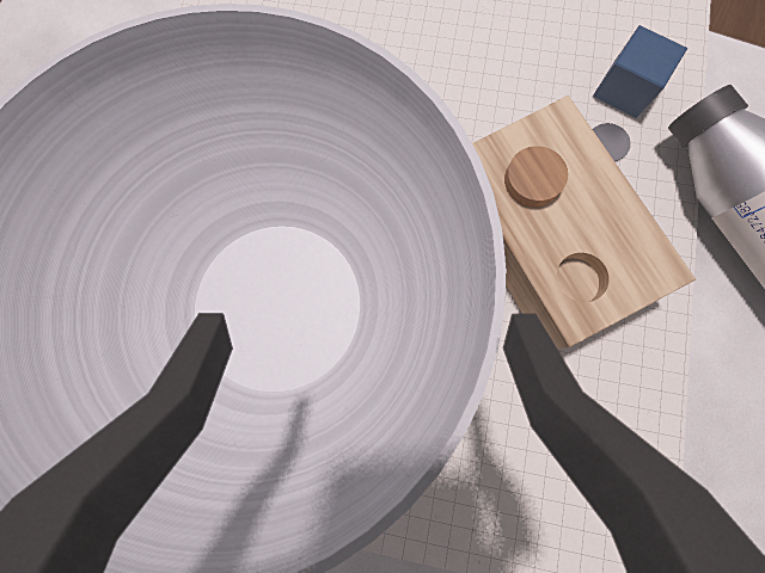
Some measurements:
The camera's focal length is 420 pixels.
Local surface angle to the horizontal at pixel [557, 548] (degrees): 0
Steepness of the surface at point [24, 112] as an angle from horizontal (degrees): 84
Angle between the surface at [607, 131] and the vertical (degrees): 90
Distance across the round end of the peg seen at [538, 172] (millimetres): 27
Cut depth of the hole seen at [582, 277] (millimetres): 10
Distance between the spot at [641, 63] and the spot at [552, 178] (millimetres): 90
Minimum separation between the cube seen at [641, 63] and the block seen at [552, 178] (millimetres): 36
